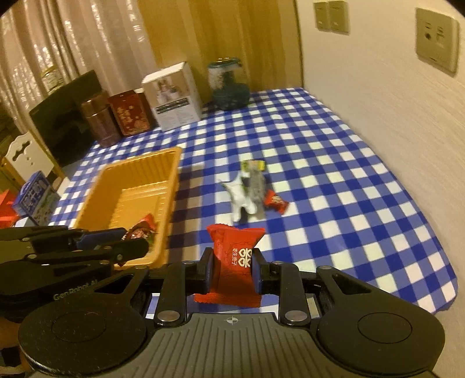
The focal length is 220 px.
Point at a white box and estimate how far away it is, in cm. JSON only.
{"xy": [171, 93], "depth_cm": 57.3}
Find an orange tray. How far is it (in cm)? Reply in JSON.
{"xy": [136, 187], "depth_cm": 48.2}
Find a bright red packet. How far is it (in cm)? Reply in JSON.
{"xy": [233, 244], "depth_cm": 13.9}
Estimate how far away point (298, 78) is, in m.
0.696
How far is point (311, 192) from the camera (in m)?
0.371
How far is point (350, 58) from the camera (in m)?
0.374
